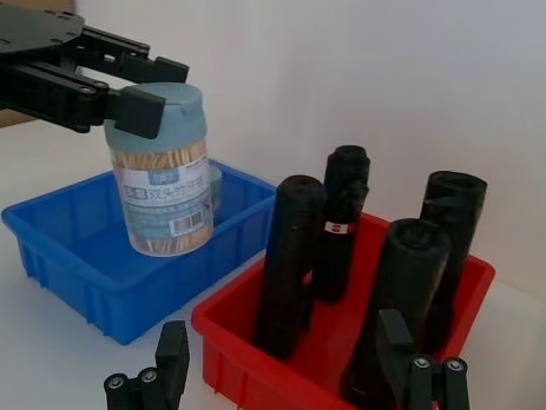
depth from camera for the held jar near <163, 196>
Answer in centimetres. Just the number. 22.4
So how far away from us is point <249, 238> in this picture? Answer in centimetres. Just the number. 50.8
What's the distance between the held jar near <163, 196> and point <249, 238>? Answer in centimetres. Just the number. 28.8
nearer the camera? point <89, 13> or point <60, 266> point <60, 266>
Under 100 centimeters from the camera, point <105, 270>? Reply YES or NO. YES
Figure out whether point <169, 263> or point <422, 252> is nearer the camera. point <422, 252>
